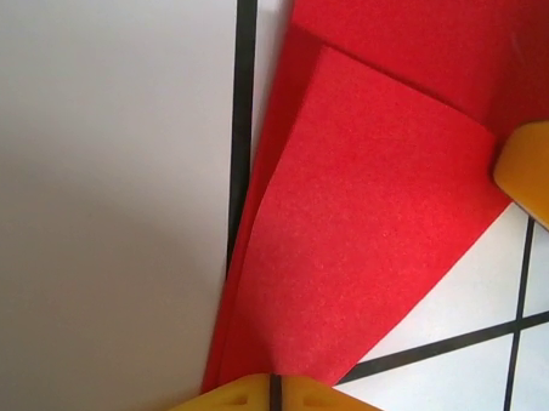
How far off is the spot at pixel <179, 227> from whoever took this picture, in cm? Format: JSON
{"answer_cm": 8.0}
Depth-wise, how much farther is the spot at pixel <488, 67> than the spot at pixel <96, 323>, in cm? Format: JSON
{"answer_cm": 4.7}
Estimate depth: the spot at pixel <233, 218>. (Unit: cm) Format: JSON
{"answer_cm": 8.6}
Would the spot at pixel <532, 148> be farther from the viewpoint than the spot at pixel <287, 45>? Format: JSON
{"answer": true}
